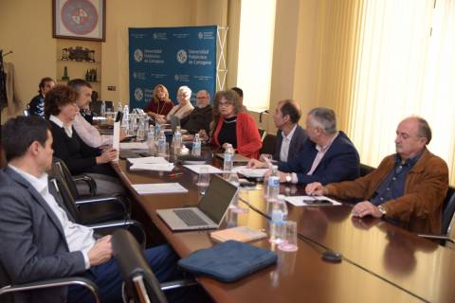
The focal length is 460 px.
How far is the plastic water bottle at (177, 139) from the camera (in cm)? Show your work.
Edge pixels: (178, 126), (176, 155)
True size ≈ 27.2 cm
Size in pixels = √((178 − 176)² + (155 − 126)²) = 29 px
Depth = focal length × true size / size in pixels = 460 × 27.2 / 29 = 431.4 cm
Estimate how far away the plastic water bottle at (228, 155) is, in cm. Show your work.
Edge pixels: (229, 143), (228, 171)
True size ≈ 20.2 cm
Size in pixels = √((229 − 228)² + (171 − 143)²) = 28 px
Depth = focal length × true size / size in pixels = 460 × 20.2 / 28 = 331.9 cm
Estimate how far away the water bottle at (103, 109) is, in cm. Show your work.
Edge pixels: (103, 101), (102, 115)
True size ≈ 24.1 cm
Size in pixels = √((103 − 102)² + (115 − 101)²) = 14 px
Depth = focal length × true size / size in pixels = 460 × 24.1 / 14 = 791.9 cm
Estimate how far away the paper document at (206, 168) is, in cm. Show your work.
Edge pixels: (183, 165), (223, 172)
True size ≈ 29.6 cm
Size in pixels = √((223 − 183)² + (172 − 165)²) = 41 px
Depth = focal length × true size / size in pixels = 460 × 29.6 / 41 = 332.1 cm
